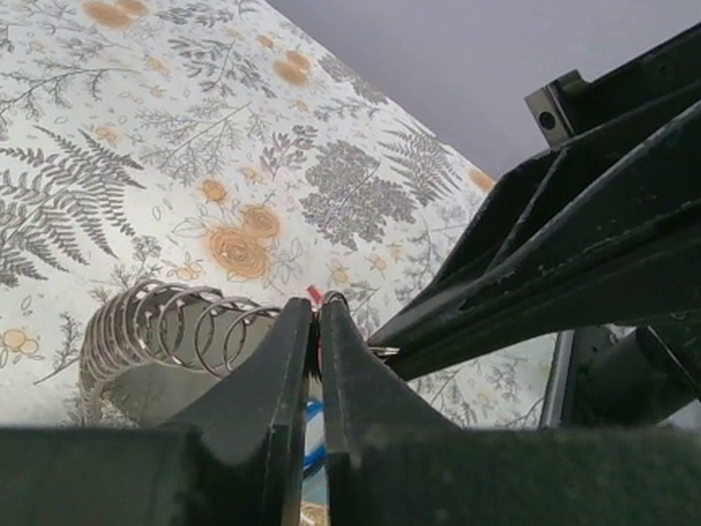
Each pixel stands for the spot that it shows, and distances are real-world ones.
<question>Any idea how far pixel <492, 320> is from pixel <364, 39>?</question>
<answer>66.6 centimetres</answer>
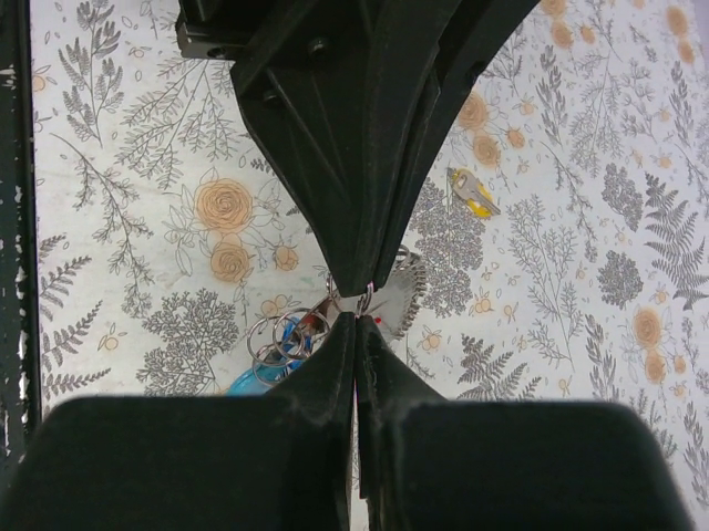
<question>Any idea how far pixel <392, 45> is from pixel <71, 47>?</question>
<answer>28.8 centimetres</answer>
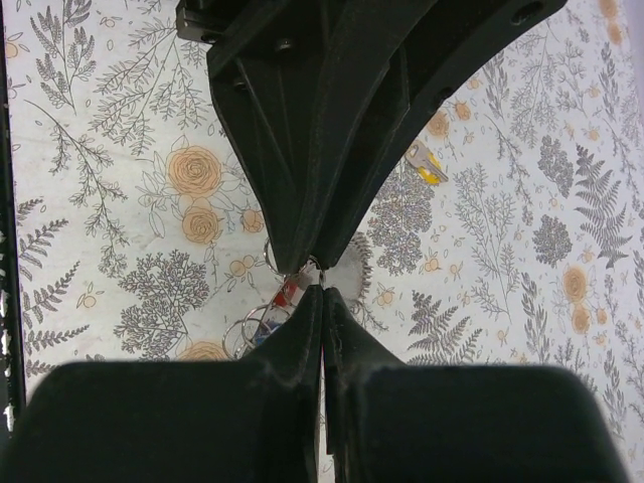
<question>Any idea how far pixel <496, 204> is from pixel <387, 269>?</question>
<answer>15.1 centimetres</answer>
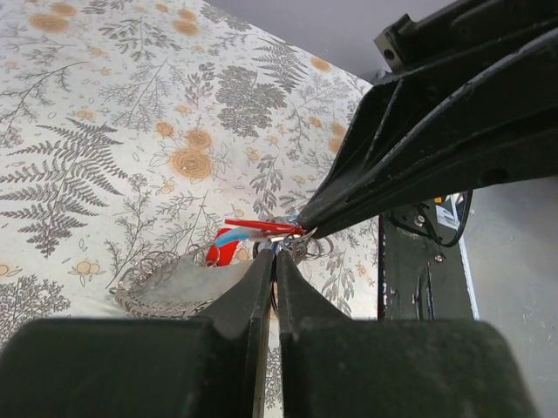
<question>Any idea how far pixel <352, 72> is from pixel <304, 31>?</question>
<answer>13.1 centimetres</answer>
